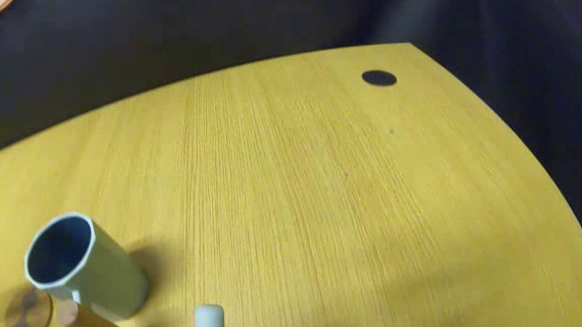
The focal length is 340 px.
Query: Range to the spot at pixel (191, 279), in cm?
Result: I'd say 28.5 cm.
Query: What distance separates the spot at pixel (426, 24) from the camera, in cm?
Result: About 58.9 cm from the camera.
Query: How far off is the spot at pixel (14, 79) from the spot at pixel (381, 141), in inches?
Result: Just about 25.3 in.
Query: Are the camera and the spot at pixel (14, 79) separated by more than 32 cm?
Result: Yes.
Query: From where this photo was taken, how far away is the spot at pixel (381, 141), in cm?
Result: I'd estimate 41.4 cm.
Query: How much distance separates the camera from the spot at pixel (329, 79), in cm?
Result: Looks like 54.2 cm.
